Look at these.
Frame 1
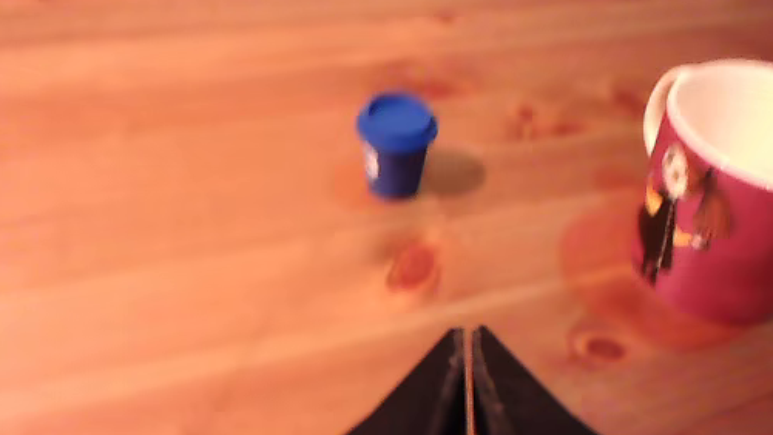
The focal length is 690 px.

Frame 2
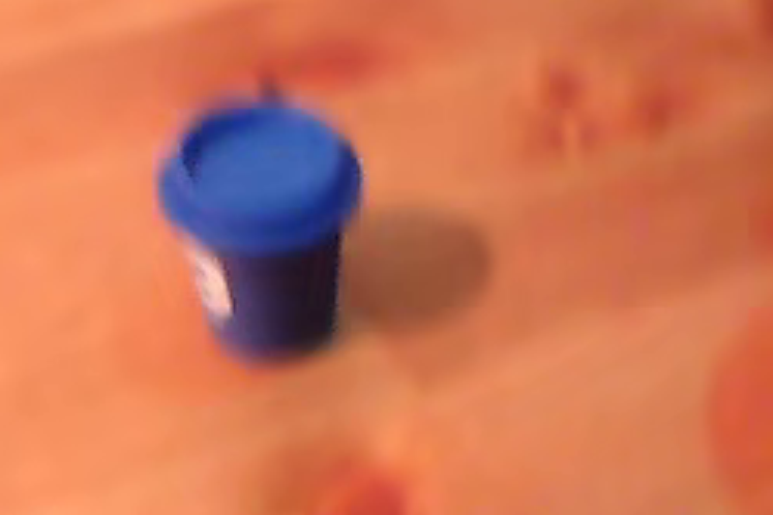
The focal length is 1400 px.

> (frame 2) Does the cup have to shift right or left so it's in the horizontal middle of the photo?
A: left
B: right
B
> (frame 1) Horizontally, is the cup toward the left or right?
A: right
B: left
A
